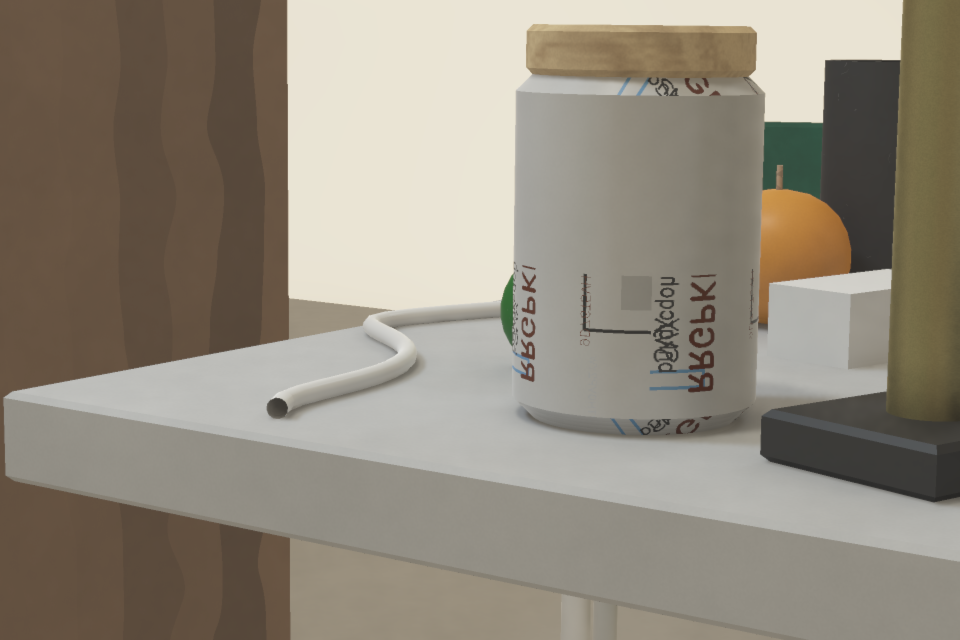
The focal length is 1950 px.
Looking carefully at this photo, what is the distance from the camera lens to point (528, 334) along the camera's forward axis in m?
0.59

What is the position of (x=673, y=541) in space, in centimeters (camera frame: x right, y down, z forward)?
(4.9, 5.6, 49.6)

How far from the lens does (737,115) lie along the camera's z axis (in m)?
0.57

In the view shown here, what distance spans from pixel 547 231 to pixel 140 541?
657 mm

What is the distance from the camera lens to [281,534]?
576 mm

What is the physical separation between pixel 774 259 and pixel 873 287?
0.07 metres

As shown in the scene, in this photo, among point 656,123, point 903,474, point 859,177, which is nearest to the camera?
point 903,474

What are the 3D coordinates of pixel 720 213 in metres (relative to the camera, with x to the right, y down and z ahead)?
(0.070, -0.031, 0.571)

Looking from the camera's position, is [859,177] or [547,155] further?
[859,177]

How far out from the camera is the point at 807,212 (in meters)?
0.78

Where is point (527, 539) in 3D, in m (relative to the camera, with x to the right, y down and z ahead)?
(0.013, 0.059, 0.523)

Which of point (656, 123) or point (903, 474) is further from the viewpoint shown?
point (656, 123)

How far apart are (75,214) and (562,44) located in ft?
1.95

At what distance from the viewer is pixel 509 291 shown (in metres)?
0.68

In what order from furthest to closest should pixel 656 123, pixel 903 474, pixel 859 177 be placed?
pixel 859 177 > pixel 656 123 > pixel 903 474

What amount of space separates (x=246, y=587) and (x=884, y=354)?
2.113ft

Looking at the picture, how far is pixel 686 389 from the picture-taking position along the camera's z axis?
0.57m

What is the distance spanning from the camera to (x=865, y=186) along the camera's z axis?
810mm

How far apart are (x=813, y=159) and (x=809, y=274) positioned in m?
1.38

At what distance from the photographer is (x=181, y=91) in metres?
1.17

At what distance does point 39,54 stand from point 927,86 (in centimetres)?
66.8

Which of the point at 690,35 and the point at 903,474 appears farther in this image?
the point at 690,35

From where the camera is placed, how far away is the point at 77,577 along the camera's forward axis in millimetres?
1134
